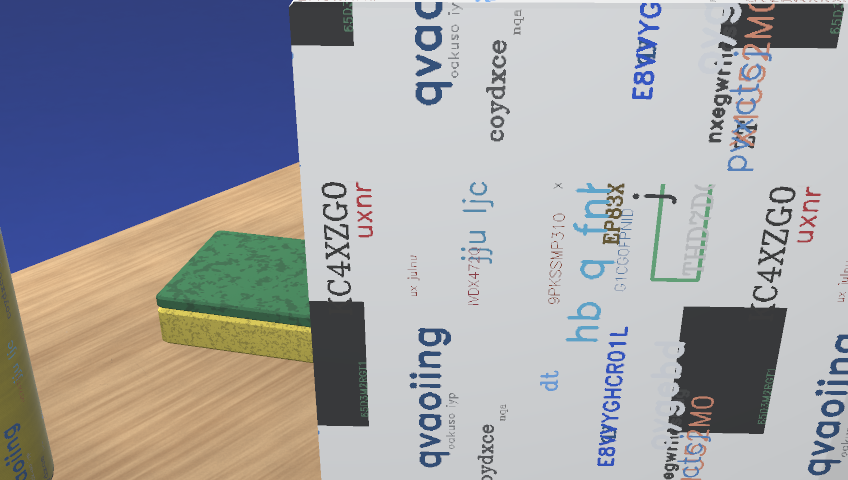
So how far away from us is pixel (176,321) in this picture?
44.5 centimeters
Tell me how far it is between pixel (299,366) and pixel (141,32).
313.7 centimeters
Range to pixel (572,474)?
21.9 centimeters
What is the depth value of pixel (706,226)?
19.0 centimeters
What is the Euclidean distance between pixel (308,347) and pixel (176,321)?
6.2 centimeters
